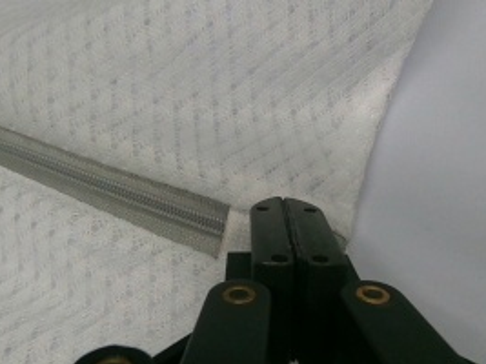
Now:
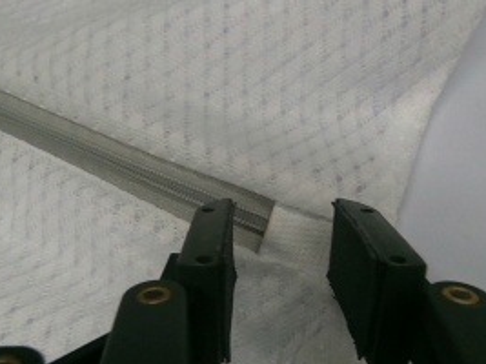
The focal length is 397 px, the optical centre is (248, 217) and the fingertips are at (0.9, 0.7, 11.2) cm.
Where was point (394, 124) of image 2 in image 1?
[349, 115]
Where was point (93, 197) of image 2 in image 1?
[50, 209]
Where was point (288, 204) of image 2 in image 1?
[242, 208]
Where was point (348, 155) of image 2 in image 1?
[302, 152]
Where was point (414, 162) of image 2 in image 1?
[370, 154]
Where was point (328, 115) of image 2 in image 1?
[282, 111]
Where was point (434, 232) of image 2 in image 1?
[394, 224]
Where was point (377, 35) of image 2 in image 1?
[326, 25]
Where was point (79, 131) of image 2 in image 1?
[30, 144]
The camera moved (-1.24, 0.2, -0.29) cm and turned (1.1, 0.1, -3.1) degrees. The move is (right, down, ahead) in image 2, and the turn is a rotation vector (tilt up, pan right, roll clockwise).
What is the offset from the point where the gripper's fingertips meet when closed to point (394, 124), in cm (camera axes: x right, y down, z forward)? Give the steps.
Match in image 1: (349, 115)
Lens distortion: small
With the camera's turn undone = (349, 115) rotated by (-1.1, -0.1, 3.1) degrees = (353, 129)
Disparity in x = 353 - 394 = -41 px
Pixels from centre = 353 - 248 = 105 px
Depth = (focal length * move right - pixels from centre * move ahead) / disparity = (397 * (-1.24) - 105 * (-0.29)) / (-41) = (-492.28 - (-30.45)) / (-41) = -461.83 / (-41) = 11.3 cm
Right of the camera = (x - centre x) * depth / focal length = (394 - 248) * 11.3 / 397 = 4.2 cm
Down from the camera = (y - centre y) * depth / focal length = (124 - 217) * 11.3 / 397 = -2.6 cm
Offset = (right, down, depth) - fingertips = (4.2, -2.6, 11.3) - (0.9, 0.7, 11.2) = (3.3, -3.3, 0.1) cm
Between the fingers? no
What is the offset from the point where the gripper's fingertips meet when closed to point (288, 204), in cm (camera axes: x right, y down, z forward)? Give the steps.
Match in image 1: (242, 208)
Lens distortion: small
With the camera's turn undone = (242, 208) rotated by (-1.1, -0.1, 3.1) degrees = (242, 215)
Disparity in x = 242 - 288 = -46 px
Pixels from centre = 242 - 248 = -6 px
Depth = (focal length * move right - pixels from centre * move ahead) / disparity = (397 * (-1.24) - (-6) * (-0.29)) / (-46) = (-492.28 - 1.74) / (-46) = -494.02 / (-46) = 10.7 cm
Right of the camera = (x - centre x) * depth / focal length = (288 - 248) * 10.7 / 397 = 1.1 cm
Down from the camera = (y - centre y) * depth / focal length = (204 - 217) * 10.7 / 397 = -0.4 cm
Offset = (right, down, depth) - fingertips = (1.1, -0.4, 10.7) - (0.9, 0.7, 11.2) = (0.2, -1.1, -0.5) cm
Between the fingers? maybe
